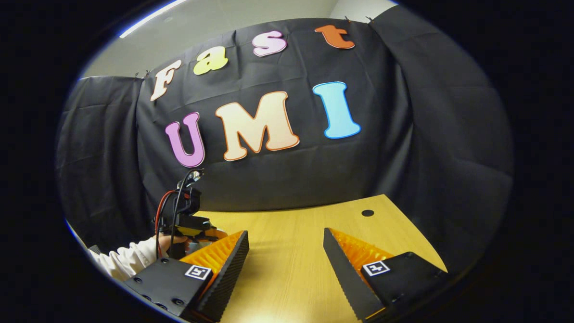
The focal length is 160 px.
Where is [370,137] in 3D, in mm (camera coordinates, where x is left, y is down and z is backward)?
(-402, -132, -663)

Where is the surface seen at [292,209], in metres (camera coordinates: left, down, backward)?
(-0.029, 0.285, -0.781)

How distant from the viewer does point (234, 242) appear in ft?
0.39

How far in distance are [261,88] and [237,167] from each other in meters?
0.47

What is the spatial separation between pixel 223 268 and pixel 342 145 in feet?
2.27

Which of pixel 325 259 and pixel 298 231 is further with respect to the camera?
pixel 298 231

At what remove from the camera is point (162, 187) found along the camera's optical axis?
80.1 centimetres

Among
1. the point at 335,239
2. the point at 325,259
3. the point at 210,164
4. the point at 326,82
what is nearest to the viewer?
the point at 335,239

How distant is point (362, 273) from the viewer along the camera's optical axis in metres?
0.06

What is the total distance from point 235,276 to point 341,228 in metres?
0.56

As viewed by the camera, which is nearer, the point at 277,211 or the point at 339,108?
the point at 339,108

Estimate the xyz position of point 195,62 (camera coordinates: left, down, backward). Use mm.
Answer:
(616, -769, -699)

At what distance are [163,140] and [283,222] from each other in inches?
35.95

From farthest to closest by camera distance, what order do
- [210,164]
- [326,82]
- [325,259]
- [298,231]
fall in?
1. [210,164]
2. [326,82]
3. [298,231]
4. [325,259]

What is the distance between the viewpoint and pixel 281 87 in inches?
26.96

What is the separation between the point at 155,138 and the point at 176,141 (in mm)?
248

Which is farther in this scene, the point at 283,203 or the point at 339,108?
the point at 283,203

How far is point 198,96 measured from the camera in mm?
708

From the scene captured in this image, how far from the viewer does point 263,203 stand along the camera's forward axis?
2.543 feet

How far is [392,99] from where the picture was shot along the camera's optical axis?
0.64m

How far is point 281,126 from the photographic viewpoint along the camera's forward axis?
0.69 meters

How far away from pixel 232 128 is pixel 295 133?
0.31 m

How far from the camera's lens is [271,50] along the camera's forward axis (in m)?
0.67
